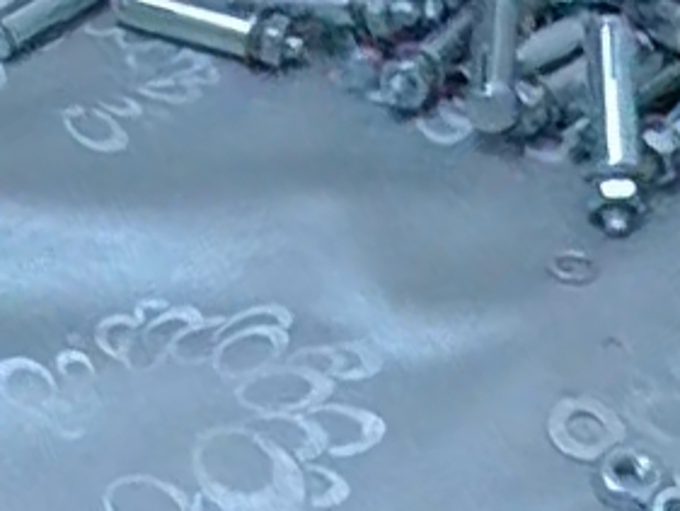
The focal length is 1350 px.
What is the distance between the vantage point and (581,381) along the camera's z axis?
0.300 m

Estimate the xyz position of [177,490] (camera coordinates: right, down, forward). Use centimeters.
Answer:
(-3.2, 4.7, 27.0)

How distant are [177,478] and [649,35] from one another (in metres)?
0.182

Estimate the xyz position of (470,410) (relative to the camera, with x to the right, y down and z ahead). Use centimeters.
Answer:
(2.8, 3.3, 29.1)

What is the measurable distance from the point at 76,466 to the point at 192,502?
25mm

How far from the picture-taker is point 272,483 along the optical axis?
0.897ft

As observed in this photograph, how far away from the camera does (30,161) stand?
327mm

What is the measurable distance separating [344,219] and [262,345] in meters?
0.045

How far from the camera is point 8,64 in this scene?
357 mm

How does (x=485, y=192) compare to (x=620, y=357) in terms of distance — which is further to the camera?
(x=485, y=192)

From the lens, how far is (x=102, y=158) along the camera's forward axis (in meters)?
0.329

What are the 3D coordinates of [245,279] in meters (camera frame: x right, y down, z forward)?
(-0.022, 0.006, 0.310)

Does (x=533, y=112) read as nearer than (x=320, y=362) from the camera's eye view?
No

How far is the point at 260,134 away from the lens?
34.8 cm

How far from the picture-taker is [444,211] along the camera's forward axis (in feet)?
1.097

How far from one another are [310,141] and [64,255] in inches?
3.03

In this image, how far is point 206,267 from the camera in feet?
1.020

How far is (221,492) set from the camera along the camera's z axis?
0.271 meters

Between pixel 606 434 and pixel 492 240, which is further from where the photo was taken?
pixel 492 240

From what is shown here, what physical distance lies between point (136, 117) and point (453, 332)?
0.336ft

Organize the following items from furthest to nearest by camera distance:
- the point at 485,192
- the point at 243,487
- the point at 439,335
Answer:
the point at 485,192 > the point at 439,335 > the point at 243,487

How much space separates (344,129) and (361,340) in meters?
0.072

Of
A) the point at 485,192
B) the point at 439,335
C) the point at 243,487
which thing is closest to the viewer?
the point at 243,487
